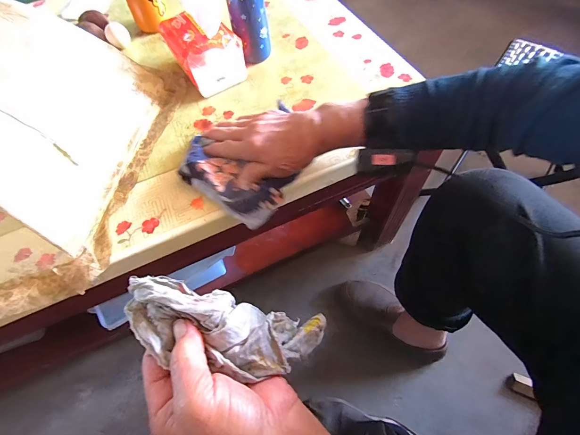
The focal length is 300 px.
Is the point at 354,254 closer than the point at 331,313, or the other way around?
the point at 331,313

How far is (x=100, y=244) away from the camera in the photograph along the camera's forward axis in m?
0.393

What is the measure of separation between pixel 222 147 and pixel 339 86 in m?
0.245

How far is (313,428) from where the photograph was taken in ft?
0.737

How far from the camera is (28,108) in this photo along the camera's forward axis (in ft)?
1.205

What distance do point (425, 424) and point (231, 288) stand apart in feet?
1.808

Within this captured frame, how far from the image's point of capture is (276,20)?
627mm

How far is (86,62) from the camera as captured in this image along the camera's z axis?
43.2 centimetres

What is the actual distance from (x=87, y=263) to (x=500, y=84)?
508 millimetres

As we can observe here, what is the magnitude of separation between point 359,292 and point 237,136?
1.827 feet

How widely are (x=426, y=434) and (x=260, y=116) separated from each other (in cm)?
76.0

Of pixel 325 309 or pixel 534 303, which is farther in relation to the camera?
pixel 325 309

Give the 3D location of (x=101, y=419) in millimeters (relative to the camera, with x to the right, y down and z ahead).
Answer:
(-476, 508, 750)

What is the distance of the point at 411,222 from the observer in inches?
35.68

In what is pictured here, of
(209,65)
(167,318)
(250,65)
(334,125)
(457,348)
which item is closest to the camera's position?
(167,318)

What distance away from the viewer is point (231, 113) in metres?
0.502

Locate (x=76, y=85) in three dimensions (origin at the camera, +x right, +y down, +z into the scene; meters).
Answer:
(-0.299, -0.184, 0.416)

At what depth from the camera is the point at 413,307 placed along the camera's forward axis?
0.569 m

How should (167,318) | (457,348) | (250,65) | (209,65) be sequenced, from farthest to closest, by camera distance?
(457,348) → (250,65) → (209,65) → (167,318)

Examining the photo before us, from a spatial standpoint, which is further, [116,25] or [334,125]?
[116,25]

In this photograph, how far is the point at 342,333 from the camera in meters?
0.790

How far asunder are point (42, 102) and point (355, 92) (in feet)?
1.485

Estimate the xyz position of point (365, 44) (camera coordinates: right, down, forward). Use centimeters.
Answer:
(14.4, -33.2, 57.0)
